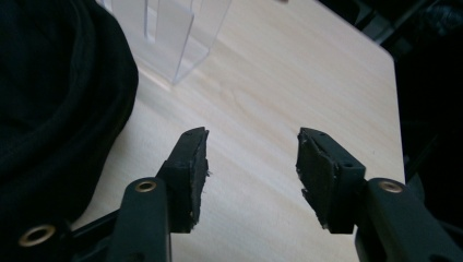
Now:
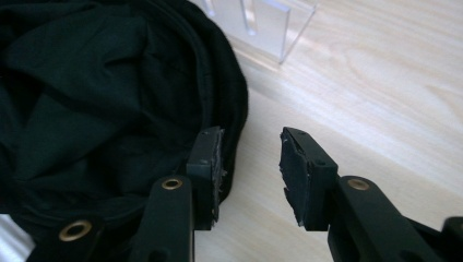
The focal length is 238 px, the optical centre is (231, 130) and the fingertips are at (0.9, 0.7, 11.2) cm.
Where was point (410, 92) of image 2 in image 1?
[281, 131]
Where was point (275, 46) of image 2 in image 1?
[170, 67]
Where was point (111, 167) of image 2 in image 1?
out of view
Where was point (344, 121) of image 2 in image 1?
[231, 146]
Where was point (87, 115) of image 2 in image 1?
out of view
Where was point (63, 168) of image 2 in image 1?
out of view
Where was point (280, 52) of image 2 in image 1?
[174, 74]
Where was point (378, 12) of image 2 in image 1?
[256, 69]
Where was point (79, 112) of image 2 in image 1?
out of view
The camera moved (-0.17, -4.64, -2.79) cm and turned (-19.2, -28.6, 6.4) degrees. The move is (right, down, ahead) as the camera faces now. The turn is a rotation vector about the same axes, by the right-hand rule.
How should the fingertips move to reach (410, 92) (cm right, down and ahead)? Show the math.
Same point in image 1: (281, 131)
Lens distortion: small
Without the rotation = (281, 131) rotated by (19.2, 28.6, -6.4) degrees = (440, 17)
Shift in y = 17 − 92 = -75 px
Pixels from centre = 17 − 130 = -113 px
Depth = (focal length × move down − pixels from centre × move ahead) / shift = (238 × (-4.64) − (-113) × (-2.79)) / (-75) = (-1104.32 − 315.27) / (-75) = -1419.59 / (-75) = 18.9 cm
Right of the camera ≈ 14.4 cm
Down from the camera ≈ -3.1 cm
From the fingertips = (right, down, depth) − fingertips = (14.4, -3.1, 18.9) − (0.9, 0.7, 11.2) = (13.5, -3.8, 7.7) cm
Between the fingers? no
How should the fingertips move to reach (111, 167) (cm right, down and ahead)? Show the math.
Same point in image 1: out of view, so can't triangulate
Estimated depth ≈ 16.9 cm
Right of the camera = (x − centre x) × depth / focal length = (111 − 231) × 16.9 / 238 = -8.5 cm
Down from the camera = (y − centre y) × depth / focal length = (167 − 130) × 16.9 / 238 = 2.6 cm
From the fingertips = (right, down, depth) − fingertips = (-8.5, 2.6, 16.9) − (0.9, 0.7, 11.2) = (-9.4, 1.9, 5.7) cm
Between the fingers? no
